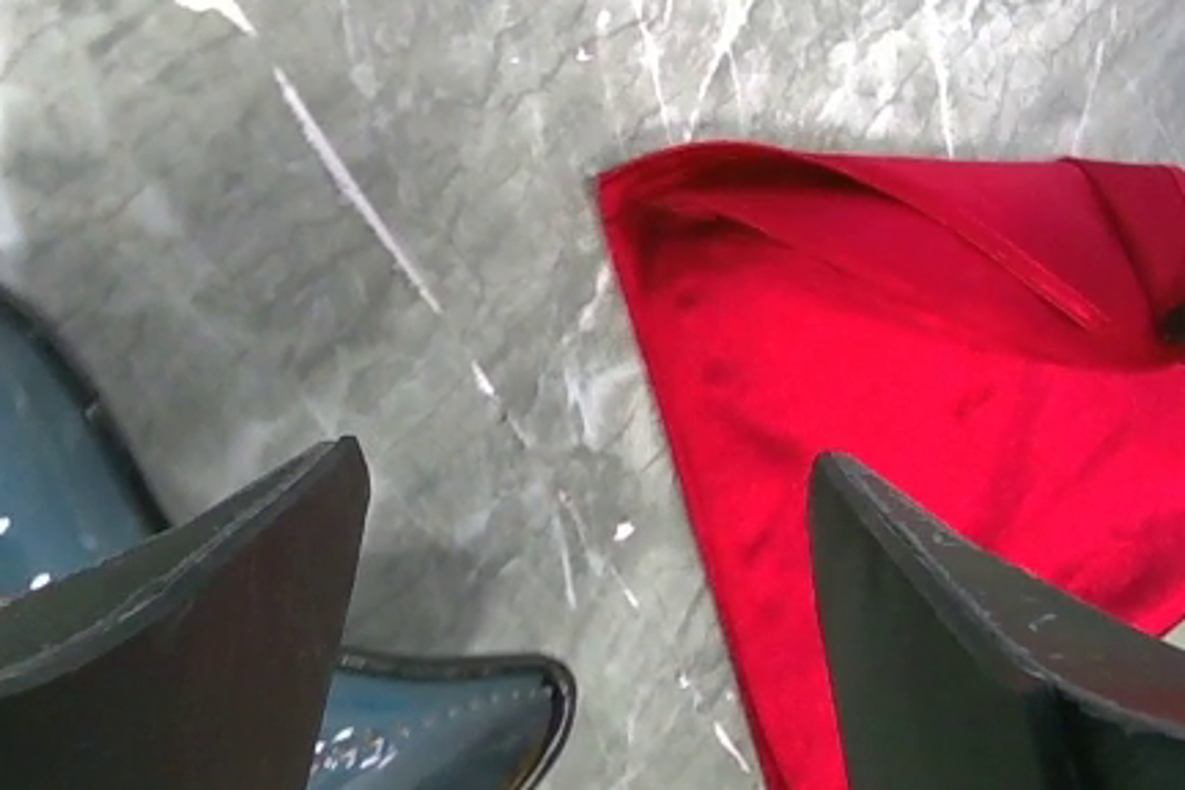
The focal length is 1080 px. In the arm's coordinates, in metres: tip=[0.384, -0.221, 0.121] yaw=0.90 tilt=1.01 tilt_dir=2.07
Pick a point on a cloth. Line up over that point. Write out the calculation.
Cloth: at (942, 322)
Spot straight below the gripper: (351, 425)
Gap right in the image: about 0.181 m
Gap up in the image: about 0.028 m
Image right, in the arm's axes = (cos(yaw), sin(yaw)) = (cos(0.90), sin(0.90)) = (0.622, 0.783)
Image up, in the arm's axes = (-sin(yaw), cos(yaw)) = (-0.783, 0.622)
Move = gap right * image right + gap up * image up = 0.181 * (0.622, 0.783) + 0.028 * (-0.783, 0.622) = (0.091, 0.159) m
Goal = tip + move = (0.384, -0.221) + (0.091, 0.159) = (0.475, -0.062) m
Distance to move = sqrt(0.091^2 + 0.159^2) = 0.183 m
Lined up already (within 0.02 m)? 0.183 >= 0.02, so no
